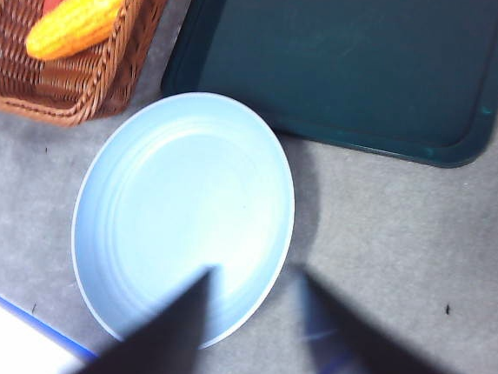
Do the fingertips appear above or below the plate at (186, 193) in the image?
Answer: Below.
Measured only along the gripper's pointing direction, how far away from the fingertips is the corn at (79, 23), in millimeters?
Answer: 292 millimeters.
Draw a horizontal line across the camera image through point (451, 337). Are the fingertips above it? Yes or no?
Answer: Yes.
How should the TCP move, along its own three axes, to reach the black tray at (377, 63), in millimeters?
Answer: Right: 88 millimeters, then up: 49 millimeters, then forward: 189 millimeters.
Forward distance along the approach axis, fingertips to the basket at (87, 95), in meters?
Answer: 0.208 meters.
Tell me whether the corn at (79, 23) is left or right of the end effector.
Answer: Left.
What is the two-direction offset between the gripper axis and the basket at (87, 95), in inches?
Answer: Left: 5.2 inches, then up: 0.9 inches.
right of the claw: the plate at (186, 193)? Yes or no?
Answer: No.
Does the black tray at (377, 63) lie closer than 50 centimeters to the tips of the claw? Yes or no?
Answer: Yes.
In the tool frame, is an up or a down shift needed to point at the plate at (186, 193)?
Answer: Down.
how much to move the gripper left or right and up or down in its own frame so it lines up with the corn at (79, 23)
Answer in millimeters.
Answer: Left: 163 millimeters, then up: 76 millimeters.
